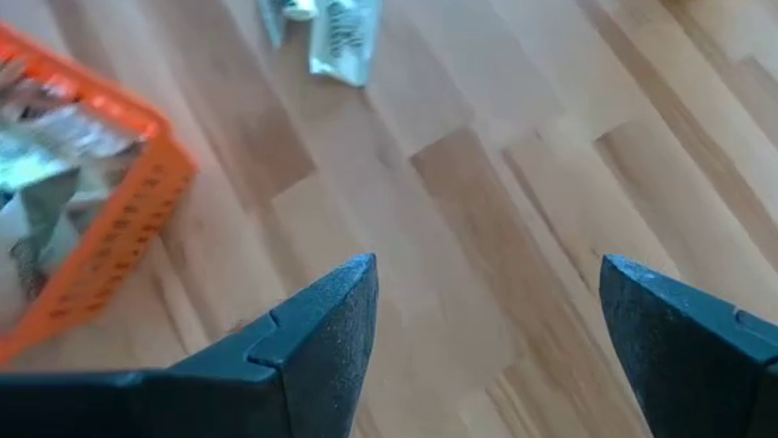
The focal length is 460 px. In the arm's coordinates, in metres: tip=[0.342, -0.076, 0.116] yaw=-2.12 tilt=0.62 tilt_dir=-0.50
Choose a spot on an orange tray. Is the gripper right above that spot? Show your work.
Orange tray: at (82, 288)
Spot straight below the gripper: (481, 294)
Error right in the image ≈ -0.173 m
Error up in the image ≈ -0.001 m
Image right, in the arm's axes = (cos(yaw), sin(yaw)) = (cos(-2.12), sin(-2.12)) = (-0.522, -0.853)
Image up, in the arm's axes = (-sin(yaw), cos(yaw)) = (0.853, -0.522)
Move = error right · image right + error up · image up = -0.173 · (-0.522, -0.853) + (-0.001) · (0.853, -0.522) = (0.089, 0.148) m
New position = tip + move = (0.342, -0.076) + (0.089, 0.148) = (0.431, 0.072) m
Distance to move = √(0.089² + 0.148²) = 0.173 m
Lined up (within 0.02 m)? 0.173 ≥ 0.02, so no
